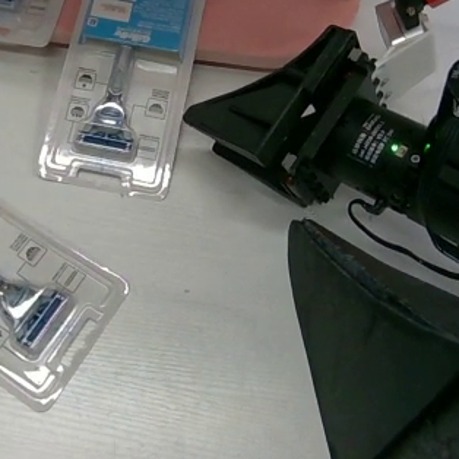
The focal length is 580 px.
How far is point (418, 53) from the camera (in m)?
0.39
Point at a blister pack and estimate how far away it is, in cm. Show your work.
Pixel: (111, 136)
Opposite edges: (64, 68), (186, 93)
Size in the image = sqrt((186 - 64)**2 + (93 - 68)**2) = 125 px
Real size ~ 10.3 cm
Distance from the camera = focal length * real size / size in the image = 580 * 10.3 / 125 = 47.8 cm
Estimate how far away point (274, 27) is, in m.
0.50
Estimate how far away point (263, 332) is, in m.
0.40
